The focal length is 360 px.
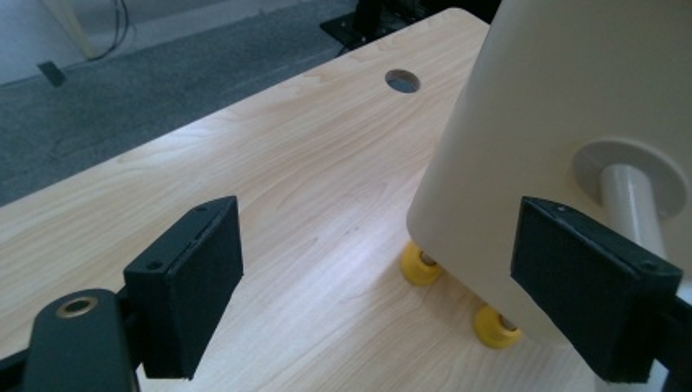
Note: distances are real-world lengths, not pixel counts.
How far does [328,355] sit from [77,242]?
225 mm

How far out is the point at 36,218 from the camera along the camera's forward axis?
0.296 metres

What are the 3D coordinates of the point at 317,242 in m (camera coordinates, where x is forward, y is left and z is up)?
(0.322, 0.026, -0.042)

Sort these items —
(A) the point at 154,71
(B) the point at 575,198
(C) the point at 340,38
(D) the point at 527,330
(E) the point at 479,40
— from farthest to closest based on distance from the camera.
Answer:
(C) the point at 340,38
(A) the point at 154,71
(E) the point at 479,40
(D) the point at 527,330
(B) the point at 575,198

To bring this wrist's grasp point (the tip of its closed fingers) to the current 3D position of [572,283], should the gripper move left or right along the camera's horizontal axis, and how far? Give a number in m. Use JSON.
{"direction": "right", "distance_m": 0.040}

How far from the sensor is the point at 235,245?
0.315ft

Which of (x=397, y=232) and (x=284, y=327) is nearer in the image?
(x=284, y=327)

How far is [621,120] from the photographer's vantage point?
11.9 cm

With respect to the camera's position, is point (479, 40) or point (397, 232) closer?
point (397, 232)

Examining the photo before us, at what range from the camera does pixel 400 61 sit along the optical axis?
50.0cm

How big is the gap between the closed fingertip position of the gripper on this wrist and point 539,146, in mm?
82

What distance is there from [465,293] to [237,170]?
0.246 m

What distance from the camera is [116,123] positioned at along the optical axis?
46.22 inches

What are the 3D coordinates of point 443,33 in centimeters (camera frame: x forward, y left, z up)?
(56.1, -15.4, 25.8)

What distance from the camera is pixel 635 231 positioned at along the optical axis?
10.3 centimetres

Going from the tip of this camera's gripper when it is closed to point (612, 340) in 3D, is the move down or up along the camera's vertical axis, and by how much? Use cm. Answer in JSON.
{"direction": "down", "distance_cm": 2.0}

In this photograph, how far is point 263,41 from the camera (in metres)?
1.535

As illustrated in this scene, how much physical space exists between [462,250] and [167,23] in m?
1.718

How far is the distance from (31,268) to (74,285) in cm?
3.7

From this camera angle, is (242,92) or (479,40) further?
(242,92)

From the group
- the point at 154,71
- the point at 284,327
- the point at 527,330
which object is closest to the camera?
the point at 527,330

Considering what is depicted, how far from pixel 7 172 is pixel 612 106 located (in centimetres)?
139.6

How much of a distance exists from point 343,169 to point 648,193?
278 mm

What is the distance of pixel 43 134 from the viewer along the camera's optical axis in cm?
110.5

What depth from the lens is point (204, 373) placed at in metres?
0.251

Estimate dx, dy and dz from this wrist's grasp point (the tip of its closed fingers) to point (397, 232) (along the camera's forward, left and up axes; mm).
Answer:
(227, -40, -28)

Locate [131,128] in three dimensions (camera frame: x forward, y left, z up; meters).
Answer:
(1.171, 0.714, 0.226)
